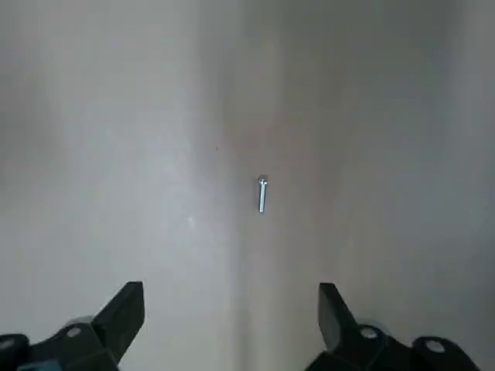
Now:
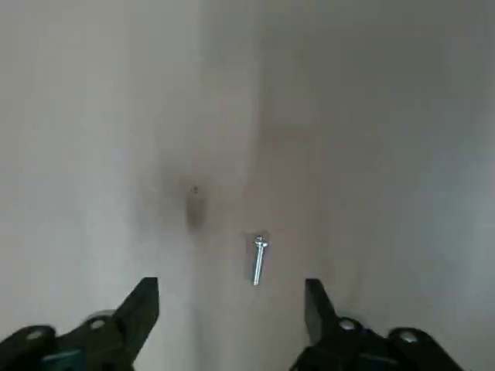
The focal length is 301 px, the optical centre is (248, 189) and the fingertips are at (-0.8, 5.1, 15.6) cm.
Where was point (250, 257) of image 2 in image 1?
[256, 193]
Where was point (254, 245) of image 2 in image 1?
[258, 184]
